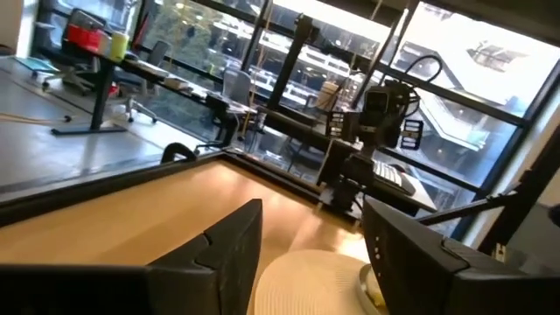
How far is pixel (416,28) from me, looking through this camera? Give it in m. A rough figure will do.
3.30
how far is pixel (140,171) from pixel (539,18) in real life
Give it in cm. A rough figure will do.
411
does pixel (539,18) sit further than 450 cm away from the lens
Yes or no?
no
